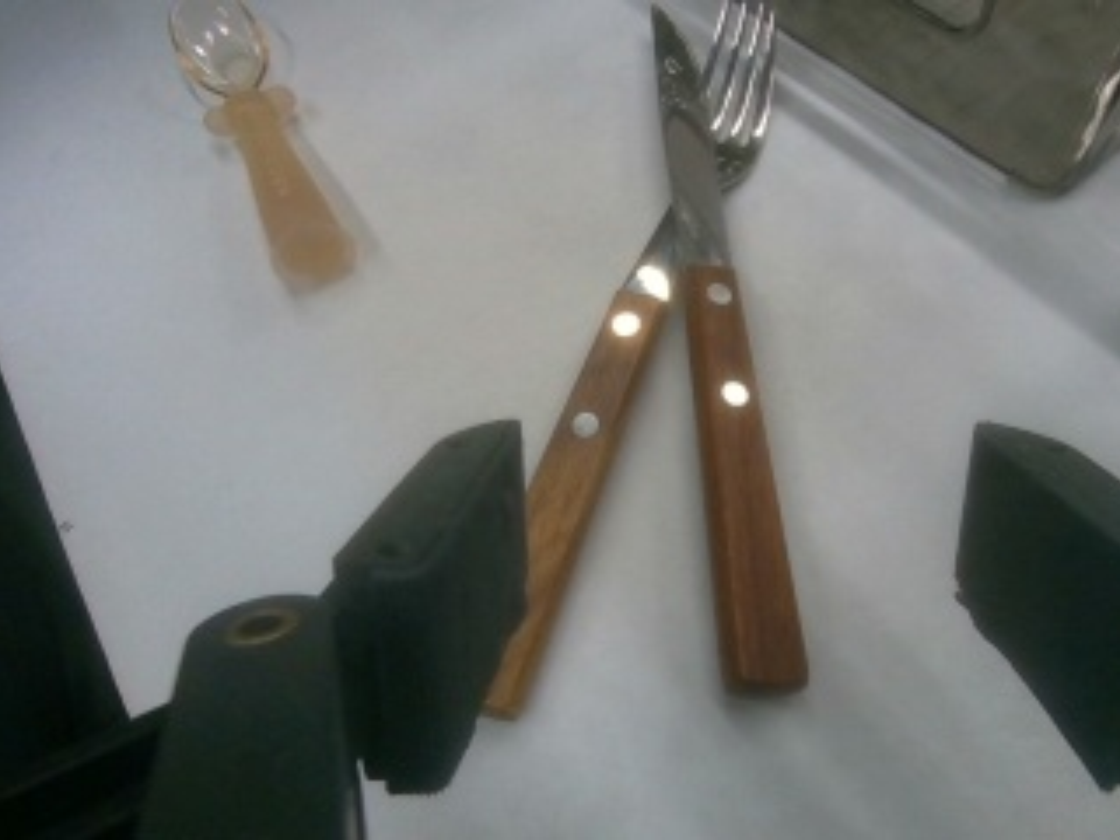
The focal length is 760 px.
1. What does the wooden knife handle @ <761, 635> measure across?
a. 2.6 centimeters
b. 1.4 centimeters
b
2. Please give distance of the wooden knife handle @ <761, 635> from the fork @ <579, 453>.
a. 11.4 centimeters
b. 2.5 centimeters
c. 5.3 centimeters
c
